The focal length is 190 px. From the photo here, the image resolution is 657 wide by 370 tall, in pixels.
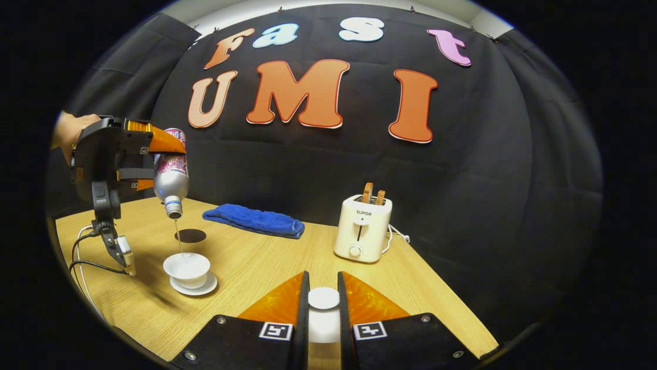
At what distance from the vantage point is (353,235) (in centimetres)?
43.1

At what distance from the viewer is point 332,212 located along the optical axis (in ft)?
2.190

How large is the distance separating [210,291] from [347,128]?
616 mm

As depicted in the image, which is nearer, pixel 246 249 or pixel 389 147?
pixel 246 249

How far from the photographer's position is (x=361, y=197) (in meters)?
0.581

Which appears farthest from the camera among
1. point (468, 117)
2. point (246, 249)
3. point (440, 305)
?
point (468, 117)

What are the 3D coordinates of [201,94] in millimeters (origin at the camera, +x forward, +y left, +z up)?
(667, 622, 521)

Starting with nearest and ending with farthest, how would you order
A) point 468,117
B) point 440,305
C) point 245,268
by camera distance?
1. point 440,305
2. point 245,268
3. point 468,117

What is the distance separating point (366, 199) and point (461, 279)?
614 mm

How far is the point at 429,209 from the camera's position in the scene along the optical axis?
0.588 m

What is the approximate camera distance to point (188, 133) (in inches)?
28.10

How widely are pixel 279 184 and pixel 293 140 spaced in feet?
0.620

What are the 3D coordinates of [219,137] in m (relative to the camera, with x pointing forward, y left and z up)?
(0.689, 0.467, 0.236)

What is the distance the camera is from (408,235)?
62.7cm

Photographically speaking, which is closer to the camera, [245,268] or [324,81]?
[245,268]

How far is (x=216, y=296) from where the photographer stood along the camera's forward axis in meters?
0.221

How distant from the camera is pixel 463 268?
54.9cm

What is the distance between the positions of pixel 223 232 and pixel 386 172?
56.6cm

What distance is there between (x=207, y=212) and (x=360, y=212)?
1.763 feet

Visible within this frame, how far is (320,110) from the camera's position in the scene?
1.943ft

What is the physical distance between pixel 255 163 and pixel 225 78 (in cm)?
50.4

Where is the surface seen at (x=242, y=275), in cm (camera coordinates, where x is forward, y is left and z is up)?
(30.8, 17.1, -20.6)

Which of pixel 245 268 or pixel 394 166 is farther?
pixel 394 166
